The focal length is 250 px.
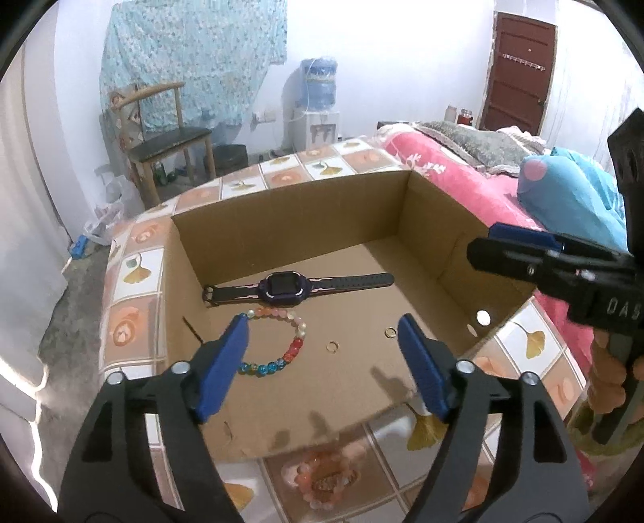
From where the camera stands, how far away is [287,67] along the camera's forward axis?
1342 millimetres

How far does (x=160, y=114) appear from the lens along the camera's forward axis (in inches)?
46.93

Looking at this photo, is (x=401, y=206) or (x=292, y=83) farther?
(x=292, y=83)

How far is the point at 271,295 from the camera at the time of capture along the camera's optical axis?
0.265 meters

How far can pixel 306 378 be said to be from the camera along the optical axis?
8.44 inches

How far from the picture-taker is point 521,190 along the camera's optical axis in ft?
1.461

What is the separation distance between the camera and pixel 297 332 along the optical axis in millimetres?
247

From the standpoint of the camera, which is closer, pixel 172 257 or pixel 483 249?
pixel 483 249

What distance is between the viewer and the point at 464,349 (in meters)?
0.235

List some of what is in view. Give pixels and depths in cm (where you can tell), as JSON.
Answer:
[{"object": "coloured bead bracelet", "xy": [278, 354]}, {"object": "dark watch", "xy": [282, 284], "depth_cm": 27.7}, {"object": "open cardboard box", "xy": [290, 213], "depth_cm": 27.1}, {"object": "wooden chair", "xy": [161, 149], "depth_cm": 86.5}, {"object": "pink bead bracelet", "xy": [322, 479]}, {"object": "water dispenser", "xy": [318, 117]}]

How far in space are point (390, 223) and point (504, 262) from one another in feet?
0.832

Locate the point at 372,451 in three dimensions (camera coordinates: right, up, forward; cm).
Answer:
(4.3, -17.2, 16.4)

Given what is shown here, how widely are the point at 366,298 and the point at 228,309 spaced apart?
0.160 meters

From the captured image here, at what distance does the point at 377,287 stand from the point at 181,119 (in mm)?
1456

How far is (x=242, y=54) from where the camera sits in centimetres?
116.2

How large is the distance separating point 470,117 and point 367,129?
107.2 cm

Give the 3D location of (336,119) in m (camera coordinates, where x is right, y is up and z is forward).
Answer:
(0.084, 0.957, 1.545)

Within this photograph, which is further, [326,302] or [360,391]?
[326,302]
